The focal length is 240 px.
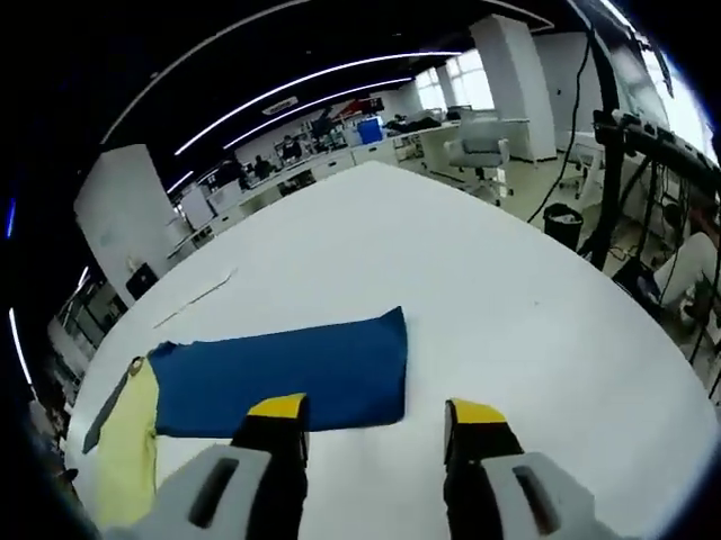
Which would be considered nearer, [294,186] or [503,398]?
[503,398]

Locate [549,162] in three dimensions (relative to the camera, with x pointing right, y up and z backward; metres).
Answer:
(2.748, 1.956, -2.568)

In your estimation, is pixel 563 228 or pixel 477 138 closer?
pixel 563 228

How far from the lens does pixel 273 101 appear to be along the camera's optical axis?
3.73 m

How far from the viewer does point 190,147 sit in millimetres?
3359

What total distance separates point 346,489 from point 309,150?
5.82 meters

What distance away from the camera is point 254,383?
0.19 m

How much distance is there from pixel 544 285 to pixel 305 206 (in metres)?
0.64

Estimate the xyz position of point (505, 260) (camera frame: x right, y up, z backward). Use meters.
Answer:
(0.132, 0.027, -0.211)

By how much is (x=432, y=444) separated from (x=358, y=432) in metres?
0.05

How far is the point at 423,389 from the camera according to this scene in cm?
14.5

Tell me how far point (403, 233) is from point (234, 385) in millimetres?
275

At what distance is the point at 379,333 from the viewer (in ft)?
0.63

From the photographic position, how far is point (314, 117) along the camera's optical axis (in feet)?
15.36

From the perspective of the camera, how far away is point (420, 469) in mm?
104

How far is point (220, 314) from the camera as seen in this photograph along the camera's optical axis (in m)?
0.32

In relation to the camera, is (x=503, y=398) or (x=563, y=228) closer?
(x=503, y=398)
